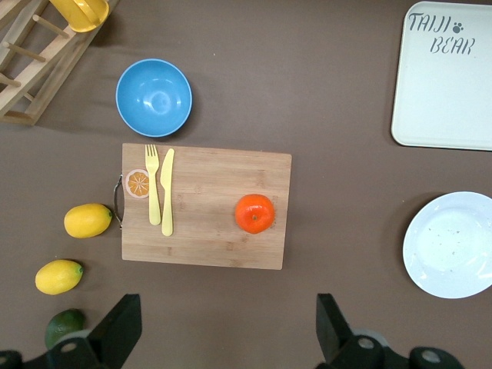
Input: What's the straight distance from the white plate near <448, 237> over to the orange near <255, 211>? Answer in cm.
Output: 41.8 cm
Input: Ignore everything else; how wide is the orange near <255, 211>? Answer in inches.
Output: 2.8 in
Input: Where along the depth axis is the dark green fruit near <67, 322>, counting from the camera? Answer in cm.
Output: 58.1 cm
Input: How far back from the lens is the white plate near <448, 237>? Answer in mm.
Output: 617 mm
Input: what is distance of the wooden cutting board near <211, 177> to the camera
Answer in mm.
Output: 583 mm
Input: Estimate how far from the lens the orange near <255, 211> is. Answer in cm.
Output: 53.5 cm
